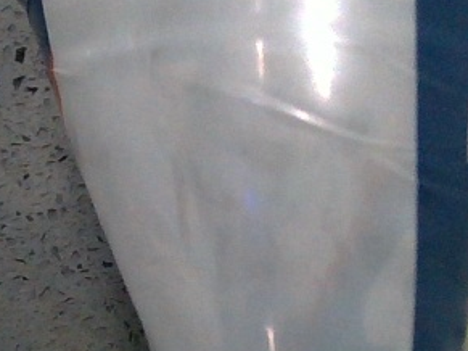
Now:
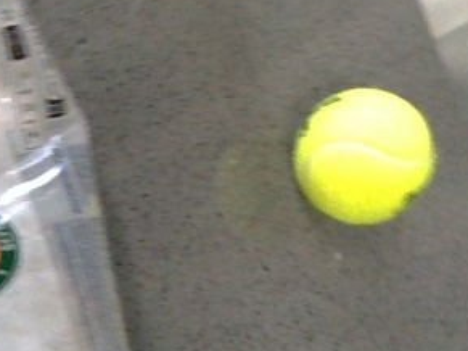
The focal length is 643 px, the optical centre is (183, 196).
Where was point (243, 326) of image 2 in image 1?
out of view
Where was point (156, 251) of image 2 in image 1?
out of view
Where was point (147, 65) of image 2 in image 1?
hidden
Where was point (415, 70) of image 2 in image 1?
out of view
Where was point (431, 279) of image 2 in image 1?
out of view
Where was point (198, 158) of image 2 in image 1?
hidden
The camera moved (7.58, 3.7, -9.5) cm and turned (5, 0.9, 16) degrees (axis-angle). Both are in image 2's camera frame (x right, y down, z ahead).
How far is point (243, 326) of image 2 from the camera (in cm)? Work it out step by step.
Match in image 1: out of view, so can't triangulate
Depth by eye ≈ 30.6 cm
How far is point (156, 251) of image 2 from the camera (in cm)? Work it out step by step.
Match in image 1: out of view, so can't triangulate
Depth by eye ≈ 28.8 cm
